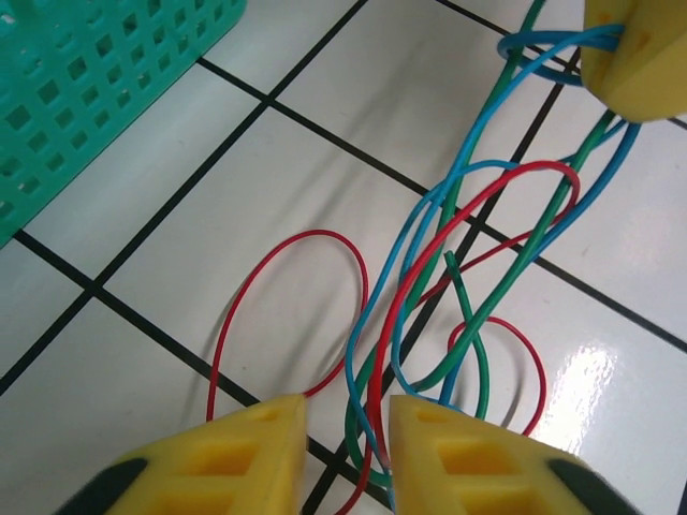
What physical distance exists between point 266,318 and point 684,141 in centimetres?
19.4

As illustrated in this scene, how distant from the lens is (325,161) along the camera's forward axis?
0.554 feet

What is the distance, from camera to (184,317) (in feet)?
0.469

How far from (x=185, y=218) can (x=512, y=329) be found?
12.4 cm

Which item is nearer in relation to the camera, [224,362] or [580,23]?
[224,362]

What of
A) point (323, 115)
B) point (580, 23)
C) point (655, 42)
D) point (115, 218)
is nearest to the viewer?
point (655, 42)

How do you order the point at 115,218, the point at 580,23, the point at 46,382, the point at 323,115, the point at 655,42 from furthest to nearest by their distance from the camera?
the point at 580,23
the point at 323,115
the point at 115,218
the point at 46,382
the point at 655,42

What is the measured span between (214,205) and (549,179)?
0.134 meters

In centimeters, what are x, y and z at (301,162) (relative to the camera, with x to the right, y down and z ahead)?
(-1.6, -3.8, 16.8)

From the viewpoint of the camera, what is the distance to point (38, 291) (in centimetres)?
14.3

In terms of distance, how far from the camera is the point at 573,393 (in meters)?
0.143

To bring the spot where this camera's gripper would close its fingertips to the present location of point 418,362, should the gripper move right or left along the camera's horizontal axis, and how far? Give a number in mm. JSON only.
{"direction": "right", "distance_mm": 24}

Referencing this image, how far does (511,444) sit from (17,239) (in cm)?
16.7

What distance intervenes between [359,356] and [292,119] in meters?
0.099

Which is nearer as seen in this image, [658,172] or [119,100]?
[119,100]

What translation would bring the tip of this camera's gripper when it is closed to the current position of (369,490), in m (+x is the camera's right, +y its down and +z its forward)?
(0.007, 0.036, 0.035)

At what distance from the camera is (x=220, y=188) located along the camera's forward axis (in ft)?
0.529

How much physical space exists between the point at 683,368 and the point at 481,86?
0.135 m

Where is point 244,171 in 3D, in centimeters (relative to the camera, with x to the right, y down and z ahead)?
(-3.8, -3.4, 16.5)

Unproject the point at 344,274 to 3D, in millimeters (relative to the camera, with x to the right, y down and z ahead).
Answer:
(1, 5, 152)

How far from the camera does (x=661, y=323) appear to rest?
15.4 cm

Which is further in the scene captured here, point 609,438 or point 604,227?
point 604,227

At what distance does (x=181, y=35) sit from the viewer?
15.5cm

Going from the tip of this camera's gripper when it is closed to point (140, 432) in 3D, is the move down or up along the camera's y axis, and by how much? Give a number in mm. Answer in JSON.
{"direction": "down", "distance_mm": 19}

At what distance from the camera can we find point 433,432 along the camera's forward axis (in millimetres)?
73

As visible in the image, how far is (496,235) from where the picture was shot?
16.2cm

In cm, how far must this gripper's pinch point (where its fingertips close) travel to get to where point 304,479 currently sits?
4.9
